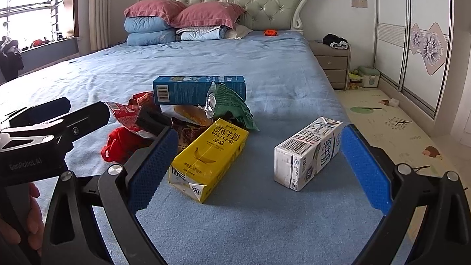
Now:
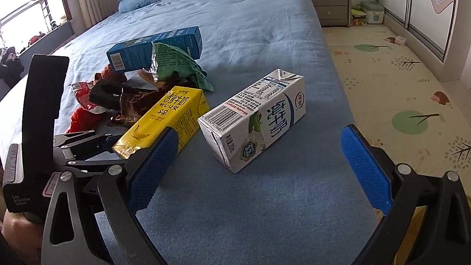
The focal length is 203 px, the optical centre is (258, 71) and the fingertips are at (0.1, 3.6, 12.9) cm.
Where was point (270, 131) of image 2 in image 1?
[320, 160]
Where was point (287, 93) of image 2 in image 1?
[334, 133]
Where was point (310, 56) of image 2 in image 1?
[332, 111]
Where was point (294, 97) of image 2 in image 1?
[336, 136]
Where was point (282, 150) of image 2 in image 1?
[327, 175]
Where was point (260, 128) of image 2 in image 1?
[317, 156]
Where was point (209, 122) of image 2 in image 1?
[287, 149]
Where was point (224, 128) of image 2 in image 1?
[301, 152]
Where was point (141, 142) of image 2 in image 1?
[210, 166]
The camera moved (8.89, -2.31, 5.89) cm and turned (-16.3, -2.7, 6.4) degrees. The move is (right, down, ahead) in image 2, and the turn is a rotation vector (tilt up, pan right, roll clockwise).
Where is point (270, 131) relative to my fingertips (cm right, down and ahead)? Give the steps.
Match in image 1: (320, 160)
Lens distortion: too large to triangulate
Estimated depth ≈ 18.9 cm
Right of the camera ≈ 1.1 cm
Down from the camera ≈ 5.8 cm
Offset = (right, down, depth) − fingertips = (1.1, 5.8, 18.9) − (0.1, 3.6, 12.9) = (1.0, 2.2, 6.0) cm
Would the fingertips close on that exact spot? no
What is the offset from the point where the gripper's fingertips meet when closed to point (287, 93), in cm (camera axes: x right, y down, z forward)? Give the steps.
Match in image 1: (334, 133)
Lens distortion: too large to triangulate
Estimated depth ≈ 19.2 cm
Right of the camera = (x − centre x) × depth ÷ focal length = (287 − 258) × 19.2 ÷ 203 = 2.7 cm
Down from the camera = (y − centre y) × depth ÷ focal length = (93 − 71) × 19.2 ÷ 203 = 2.1 cm
Offset = (right, down, depth) − fingertips = (2.7, 2.1, 19.2) − (0.1, 3.6, 12.9) = (2.6, -1.5, 6.3) cm
Would the fingertips close on that exact spot? no
